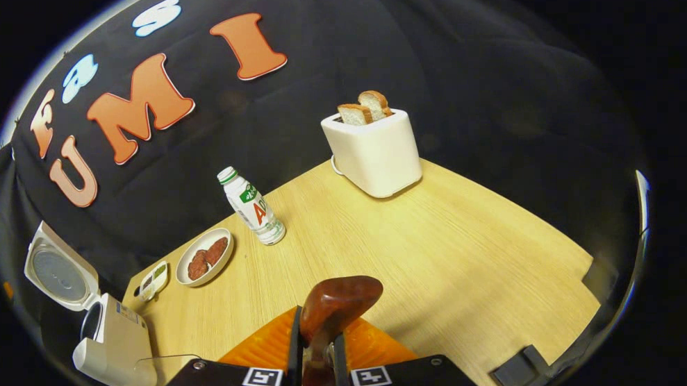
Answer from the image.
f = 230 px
3D dist the spot at pixel (x=349, y=138) to the spot at pixel (x=485, y=123) - 21 inches.
range to the spot at pixel (x=277, y=152) - 27 inches.
the spot at pixel (x=213, y=251) distance from lens - 18 inches.
the spot at pixel (x=402, y=234) camera depth - 13 inches.
the spot at pixel (x=485, y=123) distance to camera - 23 inches.
depth at the spot at pixel (x=349, y=138) - 14 inches.
